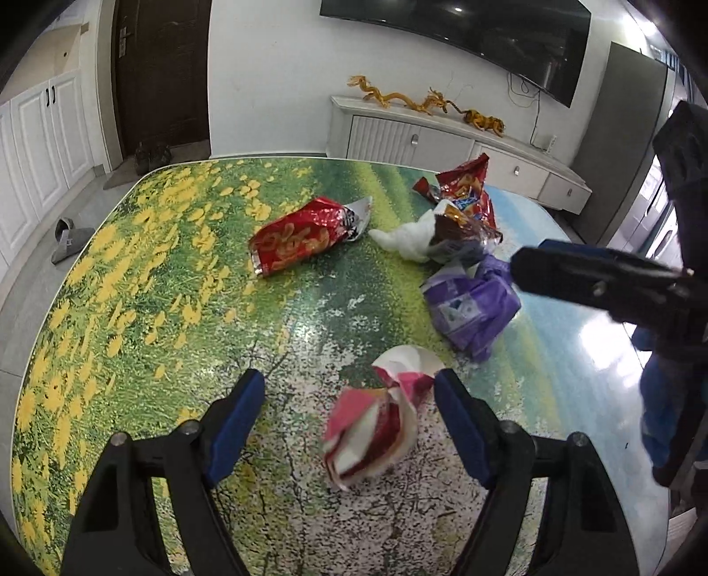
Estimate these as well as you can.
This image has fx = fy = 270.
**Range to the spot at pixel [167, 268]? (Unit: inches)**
Around 6.4 inches.

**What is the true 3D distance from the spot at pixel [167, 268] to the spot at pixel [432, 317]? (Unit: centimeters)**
~18.4 centimeters

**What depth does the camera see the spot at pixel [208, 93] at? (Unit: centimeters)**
Somewhere near 87.7 centimeters.

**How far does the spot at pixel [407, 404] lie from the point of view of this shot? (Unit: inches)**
Its depth is about 3.5 inches.

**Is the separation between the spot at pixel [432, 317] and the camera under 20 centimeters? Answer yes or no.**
Yes.

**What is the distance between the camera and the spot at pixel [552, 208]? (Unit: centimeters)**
Estimated at 136.2 centimeters.

